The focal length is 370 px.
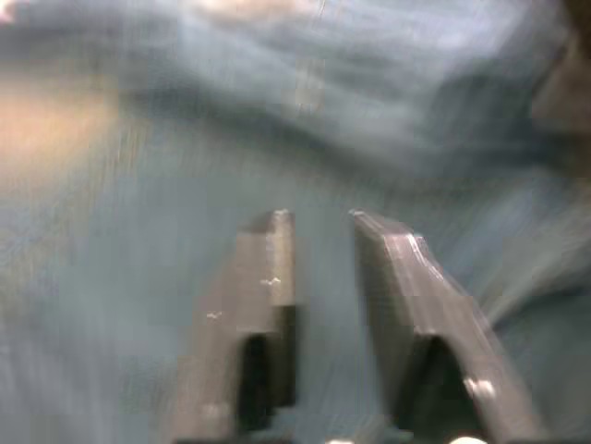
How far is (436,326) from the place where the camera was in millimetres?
62

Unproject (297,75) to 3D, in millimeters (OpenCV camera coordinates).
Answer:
(2, -80, 200)

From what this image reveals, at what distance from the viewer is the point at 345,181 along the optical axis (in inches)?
6.77

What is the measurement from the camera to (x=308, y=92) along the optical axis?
192mm

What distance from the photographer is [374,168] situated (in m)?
0.170

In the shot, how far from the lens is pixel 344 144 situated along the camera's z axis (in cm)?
17.3

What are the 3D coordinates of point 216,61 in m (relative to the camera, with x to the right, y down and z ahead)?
(-0.043, -0.089, 0.204)

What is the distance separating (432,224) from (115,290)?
5.28 inches

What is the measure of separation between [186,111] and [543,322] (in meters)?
0.189

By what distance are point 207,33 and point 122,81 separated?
0.059 m

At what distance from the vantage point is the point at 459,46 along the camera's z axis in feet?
0.708

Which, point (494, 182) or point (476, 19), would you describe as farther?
point (476, 19)

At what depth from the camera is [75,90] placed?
0.223 metres

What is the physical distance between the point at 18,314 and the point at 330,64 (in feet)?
0.634

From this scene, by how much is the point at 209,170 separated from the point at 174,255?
0.159 ft

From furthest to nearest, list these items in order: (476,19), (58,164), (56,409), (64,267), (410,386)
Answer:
1. (476,19)
2. (58,164)
3. (64,267)
4. (56,409)
5. (410,386)

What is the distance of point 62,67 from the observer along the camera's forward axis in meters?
0.233

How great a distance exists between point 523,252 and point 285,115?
0.121m

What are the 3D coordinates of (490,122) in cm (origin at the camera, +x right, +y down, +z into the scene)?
(9.7, -4.9, 17.8)

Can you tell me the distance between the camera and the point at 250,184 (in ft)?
0.575

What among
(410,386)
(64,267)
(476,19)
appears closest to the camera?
(410,386)

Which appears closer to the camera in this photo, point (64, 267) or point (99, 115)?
point (64, 267)

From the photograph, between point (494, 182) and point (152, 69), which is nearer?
point (494, 182)
